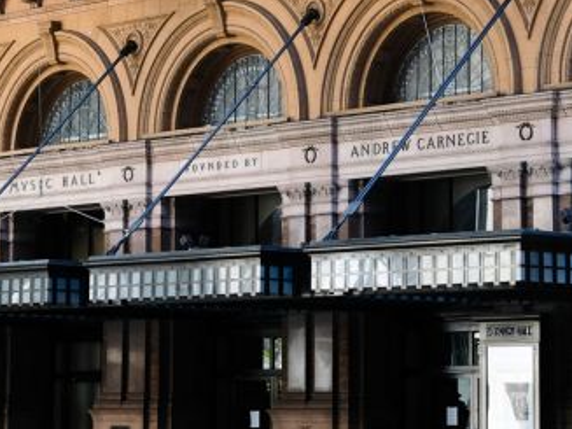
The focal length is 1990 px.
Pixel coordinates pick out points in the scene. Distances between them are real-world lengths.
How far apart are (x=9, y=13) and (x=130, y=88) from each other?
3.76m

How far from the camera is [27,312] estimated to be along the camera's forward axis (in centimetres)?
3385

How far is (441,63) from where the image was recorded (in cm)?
3341

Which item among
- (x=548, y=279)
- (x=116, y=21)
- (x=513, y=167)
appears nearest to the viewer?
(x=548, y=279)

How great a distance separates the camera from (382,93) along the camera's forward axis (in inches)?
1344

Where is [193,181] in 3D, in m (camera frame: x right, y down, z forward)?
(-1.66, -0.60, 35.63)

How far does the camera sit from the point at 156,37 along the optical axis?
36.7 m

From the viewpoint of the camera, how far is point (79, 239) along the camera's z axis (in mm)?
39476

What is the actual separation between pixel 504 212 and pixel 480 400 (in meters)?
3.01

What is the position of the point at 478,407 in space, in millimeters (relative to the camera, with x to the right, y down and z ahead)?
(3179, 3179, 32856)

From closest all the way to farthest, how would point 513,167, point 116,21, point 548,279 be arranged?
point 548,279, point 513,167, point 116,21

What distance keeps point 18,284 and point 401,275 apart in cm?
761

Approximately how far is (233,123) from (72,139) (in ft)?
14.8

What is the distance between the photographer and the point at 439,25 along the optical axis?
3344 cm

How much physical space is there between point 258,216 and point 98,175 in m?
3.17

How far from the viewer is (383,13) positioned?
3354 cm

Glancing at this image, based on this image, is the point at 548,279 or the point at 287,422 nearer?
the point at 548,279

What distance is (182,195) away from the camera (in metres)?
35.9

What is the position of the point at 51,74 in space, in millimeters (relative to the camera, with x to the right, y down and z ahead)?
(-4576, -2732, 38865)

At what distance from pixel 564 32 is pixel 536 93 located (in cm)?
106

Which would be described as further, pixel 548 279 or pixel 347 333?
pixel 347 333

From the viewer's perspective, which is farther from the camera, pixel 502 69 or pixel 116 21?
pixel 116 21

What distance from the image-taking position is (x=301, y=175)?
3397cm
